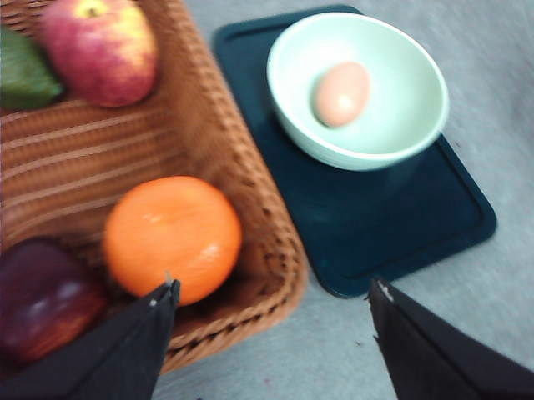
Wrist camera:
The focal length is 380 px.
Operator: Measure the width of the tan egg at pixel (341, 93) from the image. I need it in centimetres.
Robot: 6 centimetres.
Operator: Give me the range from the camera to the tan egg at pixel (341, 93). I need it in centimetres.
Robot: 32 centimetres.
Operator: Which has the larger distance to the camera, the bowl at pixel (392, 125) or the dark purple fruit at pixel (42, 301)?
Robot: The bowl.
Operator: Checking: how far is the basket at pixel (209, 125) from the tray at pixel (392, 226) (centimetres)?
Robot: 16 centimetres.
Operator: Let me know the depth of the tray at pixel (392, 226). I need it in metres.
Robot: 0.30 metres.
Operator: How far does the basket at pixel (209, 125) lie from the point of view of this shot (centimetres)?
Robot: 26 centimetres.
